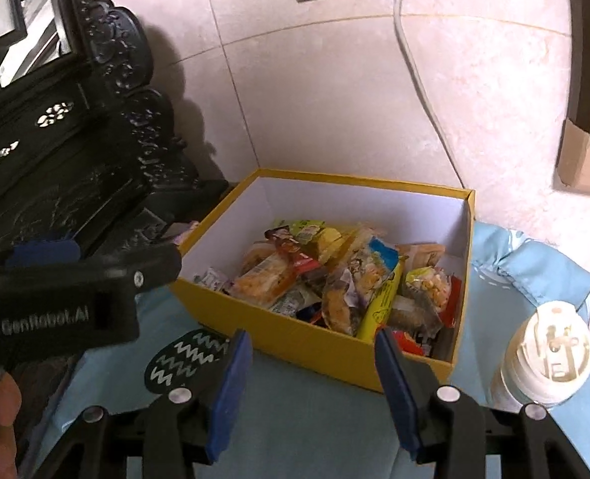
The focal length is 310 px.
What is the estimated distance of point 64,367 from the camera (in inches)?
13.12

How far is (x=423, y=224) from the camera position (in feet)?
1.27

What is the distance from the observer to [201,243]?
0.39 metres

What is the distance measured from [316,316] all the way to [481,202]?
0.29 metres

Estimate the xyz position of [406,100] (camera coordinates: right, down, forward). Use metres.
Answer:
(0.141, -0.182, 0.350)

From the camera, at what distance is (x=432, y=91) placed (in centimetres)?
32.6

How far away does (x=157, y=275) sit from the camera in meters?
0.12

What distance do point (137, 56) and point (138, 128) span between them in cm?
13.0

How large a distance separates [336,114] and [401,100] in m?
0.09

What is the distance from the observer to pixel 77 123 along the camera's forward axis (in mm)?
383

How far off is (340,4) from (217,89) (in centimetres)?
23.5

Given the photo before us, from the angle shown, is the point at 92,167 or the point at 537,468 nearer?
the point at 537,468

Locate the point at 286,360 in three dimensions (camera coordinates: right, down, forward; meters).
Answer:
(-0.011, 0.136, 0.330)

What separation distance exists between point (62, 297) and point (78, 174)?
1.500ft

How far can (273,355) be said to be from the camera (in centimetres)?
33.9

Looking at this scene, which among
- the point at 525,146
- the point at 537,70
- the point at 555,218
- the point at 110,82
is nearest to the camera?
the point at 537,70

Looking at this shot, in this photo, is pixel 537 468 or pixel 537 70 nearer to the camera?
pixel 537 468

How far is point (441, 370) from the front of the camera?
0.19 meters

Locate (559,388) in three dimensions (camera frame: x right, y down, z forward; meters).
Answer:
(0.194, 0.107, 0.142)

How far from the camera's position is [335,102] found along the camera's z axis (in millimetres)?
391

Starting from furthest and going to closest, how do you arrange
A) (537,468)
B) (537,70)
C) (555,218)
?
(555,218)
(537,70)
(537,468)

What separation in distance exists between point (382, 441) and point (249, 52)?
0.51 m
